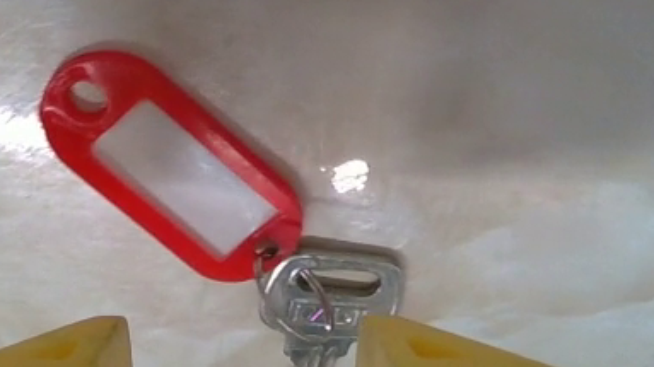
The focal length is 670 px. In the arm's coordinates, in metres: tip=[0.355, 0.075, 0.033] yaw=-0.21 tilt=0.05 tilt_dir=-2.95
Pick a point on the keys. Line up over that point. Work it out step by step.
Keys: pixel (320, 326)
Going straight down, the gripper lands at: (250, 239)
Offset right in the image: about 0.013 m
Offset up in the image: about -0.022 m
Image right, in the arm's axes = (cos(yaw), sin(yaw)) = (cos(-0.21), sin(-0.21)) = (0.978, -0.208)
Image up, in the arm's axes = (-sin(yaw), cos(yaw)) = (0.208, 0.978)
Move = offset right * image right + offset up * image up = 0.013 * (0.978, -0.208) + (-0.022) * (0.208, 0.978) = (0.008, -0.024) m
New position = tip + move = (0.355, 0.075) + (0.008, -0.024) = (0.363, 0.051) m
Length of the move = sqrt(0.008^2 + (-0.024)^2) = 0.025 m
Lined up to begin with (within 0.02 m)? 0.025 >= 0.02, so no
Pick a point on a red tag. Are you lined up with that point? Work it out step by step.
Red tag: pixel (173, 164)
Going straight down, the gripper lands at: (250, 239)
Offset right in the image: about -0.012 m
Offset up in the image: about 0.015 m
Image right, in the arm's axes = (cos(yaw), sin(yaw)) = (cos(-0.21), sin(-0.21)) = (0.978, -0.208)
Image up, in the arm's axes = (-sin(yaw), cos(yaw)) = (0.208, 0.978)
Move = offset right * image right + offset up * image up = -0.012 * (0.978, -0.208) + 0.015 * (0.208, 0.978) = (-0.009, 0.017) m
New position = tip + move = (0.355, 0.075) + (-0.009, 0.017) = (0.346, 0.092) m
Length of the move = sqrt((-0.009)^2 + 0.017^2) = 0.019 m
Lined up (within 0.02 m)? 0.019 < 0.02, so yes
